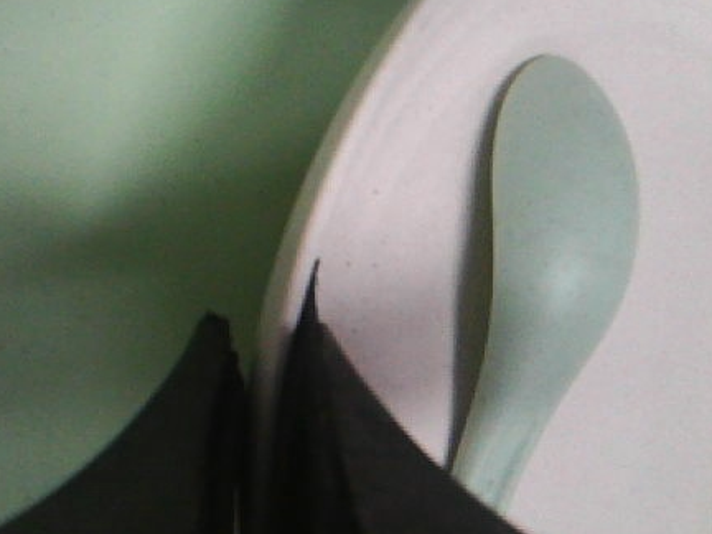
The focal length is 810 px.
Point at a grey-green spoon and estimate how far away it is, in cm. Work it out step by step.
Position in the image: (564, 173)
Opposite edges: (533, 446), (580, 69)
Apparent size = √((580 − 533)² + (446 − 69)²) = 380 px
Real size ≈ 8.4 cm
Distance from the camera = focal length × real size / apparent size = 810 × 8.4 / 380 = 17.9 cm
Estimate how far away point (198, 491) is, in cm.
7.3
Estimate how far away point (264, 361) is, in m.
0.12
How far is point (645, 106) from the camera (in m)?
0.19
